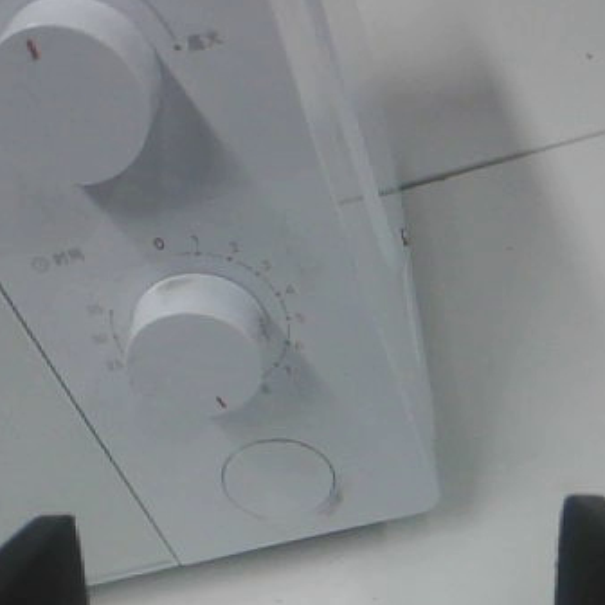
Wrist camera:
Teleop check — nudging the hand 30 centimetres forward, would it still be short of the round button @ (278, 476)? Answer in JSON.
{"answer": false}
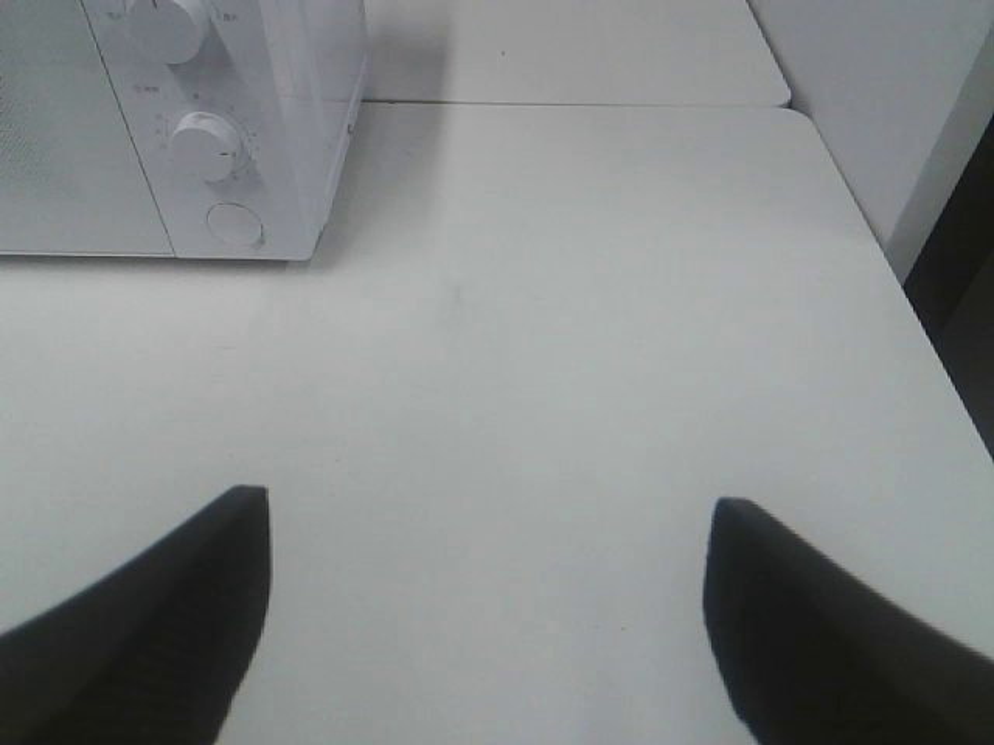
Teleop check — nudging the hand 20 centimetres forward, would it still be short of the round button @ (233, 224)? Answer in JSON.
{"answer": true}
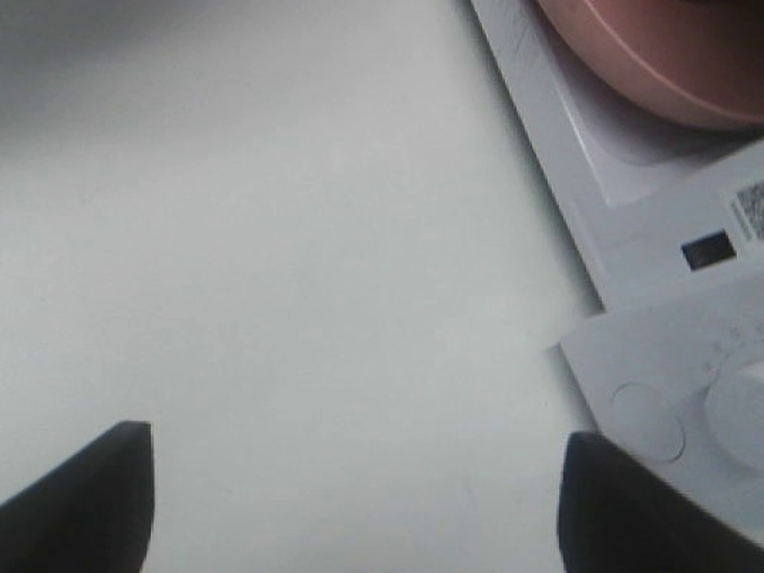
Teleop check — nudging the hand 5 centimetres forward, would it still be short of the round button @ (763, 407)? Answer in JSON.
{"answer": true}
